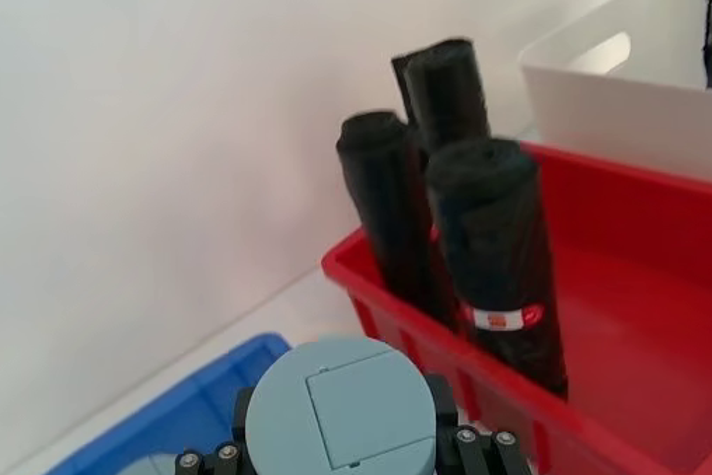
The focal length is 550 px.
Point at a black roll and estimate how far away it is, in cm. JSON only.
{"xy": [481, 181], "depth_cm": 20.0}
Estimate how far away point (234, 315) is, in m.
0.438
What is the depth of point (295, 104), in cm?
41.4
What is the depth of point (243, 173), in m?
0.408
